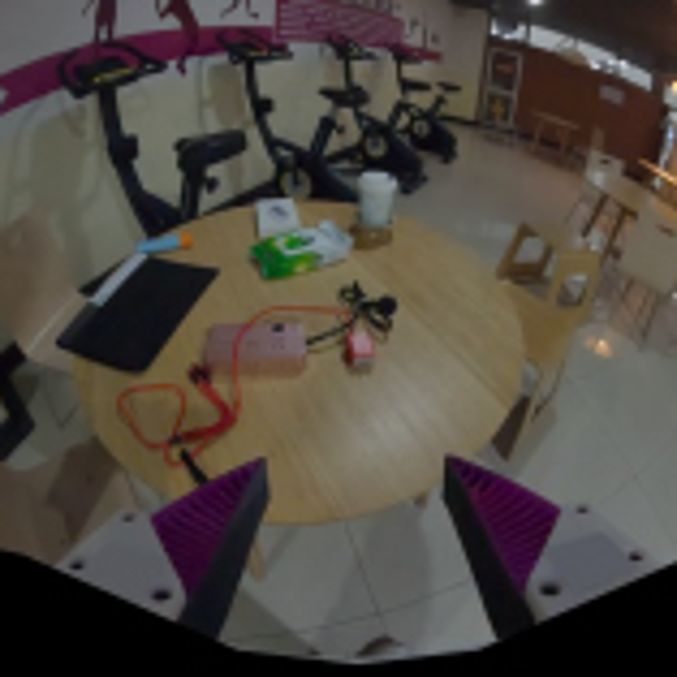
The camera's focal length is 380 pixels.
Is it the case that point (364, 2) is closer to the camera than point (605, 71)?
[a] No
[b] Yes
b
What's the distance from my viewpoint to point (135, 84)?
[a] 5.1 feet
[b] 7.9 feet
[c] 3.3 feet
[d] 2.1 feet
a
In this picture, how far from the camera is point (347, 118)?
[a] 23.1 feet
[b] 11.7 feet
b
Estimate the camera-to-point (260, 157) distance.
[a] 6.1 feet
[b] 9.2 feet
b
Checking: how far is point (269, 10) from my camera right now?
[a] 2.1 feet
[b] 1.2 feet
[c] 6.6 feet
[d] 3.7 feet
c
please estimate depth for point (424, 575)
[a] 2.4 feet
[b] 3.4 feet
b
